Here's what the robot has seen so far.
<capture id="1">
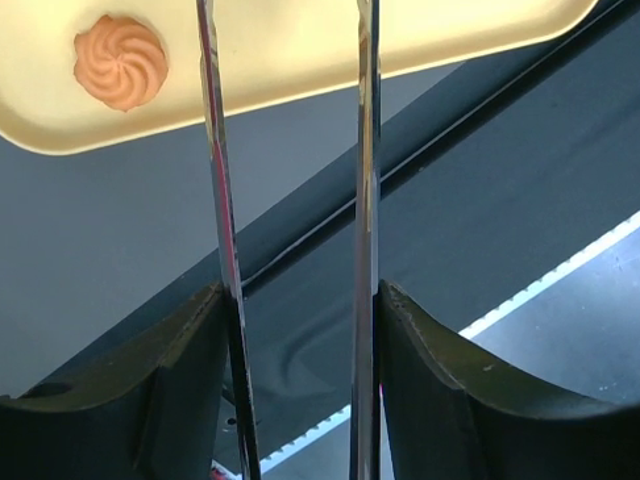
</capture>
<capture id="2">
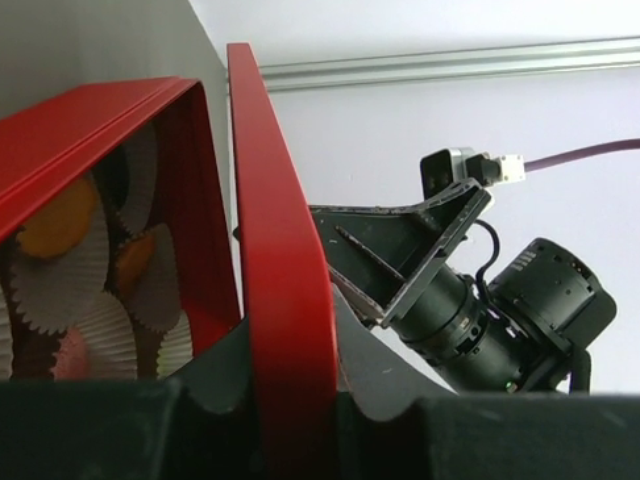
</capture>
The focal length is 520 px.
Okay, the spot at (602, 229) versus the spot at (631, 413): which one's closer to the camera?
The spot at (631, 413).

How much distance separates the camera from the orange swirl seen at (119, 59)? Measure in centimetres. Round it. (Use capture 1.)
22 cm.

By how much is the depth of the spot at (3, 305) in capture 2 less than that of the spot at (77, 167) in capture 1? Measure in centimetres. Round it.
10 cm.

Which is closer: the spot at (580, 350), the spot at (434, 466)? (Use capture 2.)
The spot at (434, 466).

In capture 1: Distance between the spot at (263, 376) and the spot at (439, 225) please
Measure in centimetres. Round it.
15 cm.

